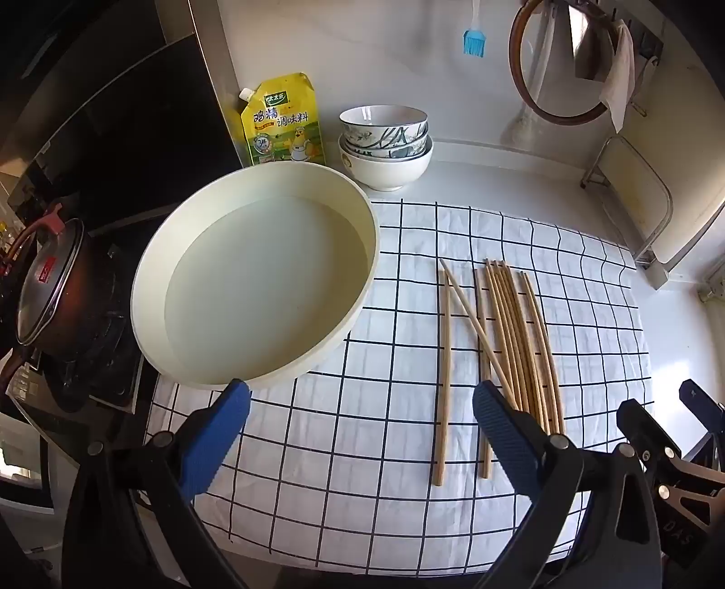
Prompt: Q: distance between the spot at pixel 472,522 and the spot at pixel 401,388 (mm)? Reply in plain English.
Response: The spot at pixel 472,522 and the spot at pixel 401,388 sit about 160 mm from each other.

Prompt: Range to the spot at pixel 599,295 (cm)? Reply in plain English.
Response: The camera sees the spot at pixel 599,295 at a depth of 29.8 cm.

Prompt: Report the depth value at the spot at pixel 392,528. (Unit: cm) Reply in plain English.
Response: The camera is separated from the spot at pixel 392,528 by 19.6 cm.

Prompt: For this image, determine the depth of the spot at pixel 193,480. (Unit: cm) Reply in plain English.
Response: Relative to the camera, the spot at pixel 193,480 sits at a depth of 5.8 cm.

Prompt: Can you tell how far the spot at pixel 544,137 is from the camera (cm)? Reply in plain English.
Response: The distance between the lens and the spot at pixel 544,137 is 36.3 cm.

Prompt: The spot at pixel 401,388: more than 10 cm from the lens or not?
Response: yes

